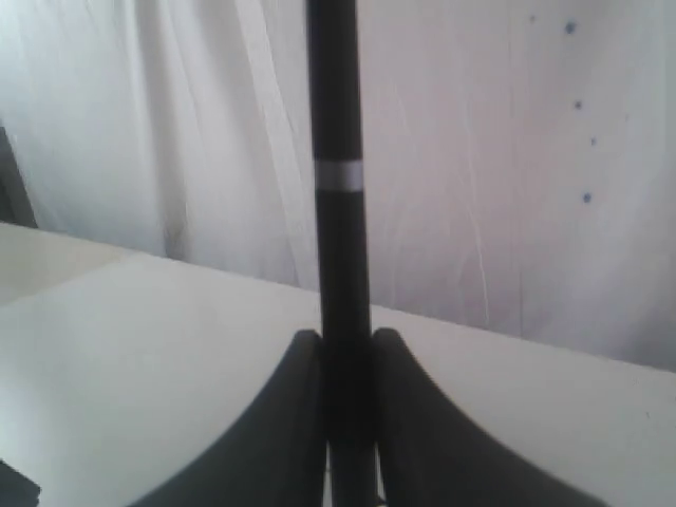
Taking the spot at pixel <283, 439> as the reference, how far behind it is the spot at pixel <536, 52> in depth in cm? Just about 48.1 cm.
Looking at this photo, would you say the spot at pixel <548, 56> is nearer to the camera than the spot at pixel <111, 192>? Yes
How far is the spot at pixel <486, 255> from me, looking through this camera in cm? The depth is 67.7 cm.
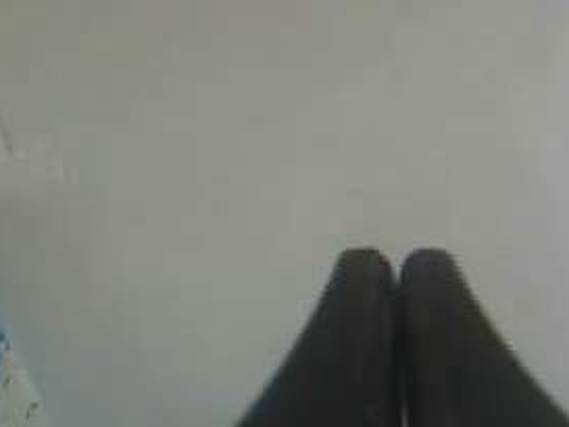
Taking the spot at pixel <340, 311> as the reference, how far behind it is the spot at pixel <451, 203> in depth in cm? Just about 31.5 cm.
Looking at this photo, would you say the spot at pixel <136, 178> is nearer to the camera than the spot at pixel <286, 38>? Yes
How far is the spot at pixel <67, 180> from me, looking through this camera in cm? The depth is 45.0 cm.
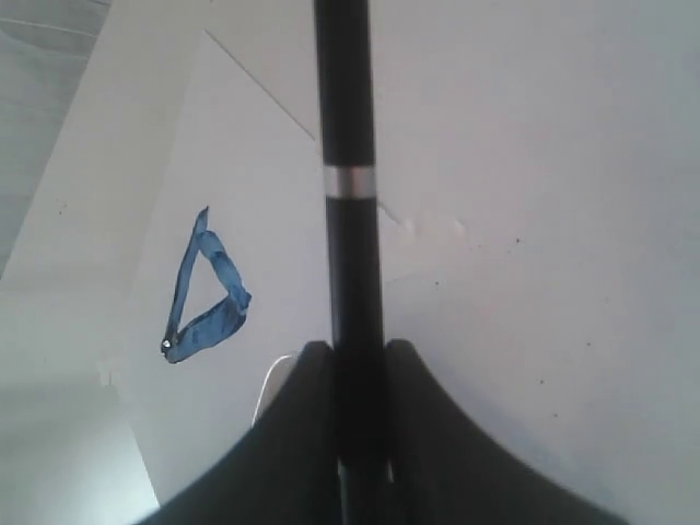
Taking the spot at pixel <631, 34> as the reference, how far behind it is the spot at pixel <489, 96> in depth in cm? Just about 3.3 cm.
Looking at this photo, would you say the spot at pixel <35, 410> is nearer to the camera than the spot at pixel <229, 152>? No
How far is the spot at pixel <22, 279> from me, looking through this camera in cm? The depth is 74.2 cm.
